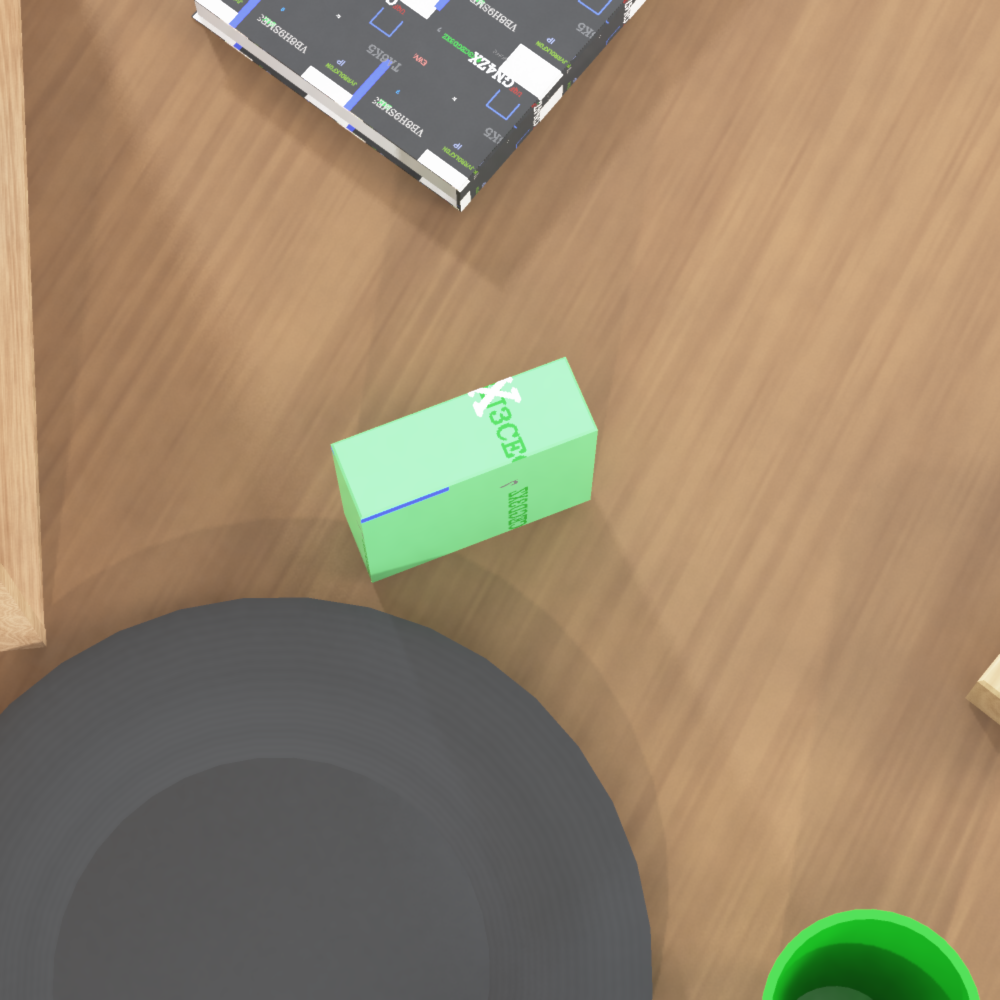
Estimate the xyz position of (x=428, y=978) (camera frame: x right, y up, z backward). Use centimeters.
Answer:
(-2.4, -16.1, -81.7)

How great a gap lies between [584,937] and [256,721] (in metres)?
0.14

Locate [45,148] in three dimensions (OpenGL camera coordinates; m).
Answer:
(-0.172, 0.133, -0.920)

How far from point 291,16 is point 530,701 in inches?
11.02

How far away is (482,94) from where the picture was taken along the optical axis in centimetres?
90.7

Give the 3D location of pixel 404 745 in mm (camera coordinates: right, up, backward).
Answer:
(-33, -85, -838)

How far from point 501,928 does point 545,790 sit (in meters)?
0.05

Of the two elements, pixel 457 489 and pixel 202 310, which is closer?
pixel 457 489

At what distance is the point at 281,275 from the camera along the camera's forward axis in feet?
2.96

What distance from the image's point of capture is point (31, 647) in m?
0.86

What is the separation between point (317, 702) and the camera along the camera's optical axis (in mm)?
841

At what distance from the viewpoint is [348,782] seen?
0.84m

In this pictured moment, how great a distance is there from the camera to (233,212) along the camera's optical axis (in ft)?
2.99

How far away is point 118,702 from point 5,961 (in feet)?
0.31

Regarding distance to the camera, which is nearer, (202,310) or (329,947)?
(329,947)

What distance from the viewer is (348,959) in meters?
0.82

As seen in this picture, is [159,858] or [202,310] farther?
[202,310]

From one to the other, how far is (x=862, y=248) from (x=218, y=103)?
0.821 ft

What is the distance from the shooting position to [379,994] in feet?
2.68

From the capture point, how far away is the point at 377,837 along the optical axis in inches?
32.78

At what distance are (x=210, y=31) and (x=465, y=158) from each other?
119 mm
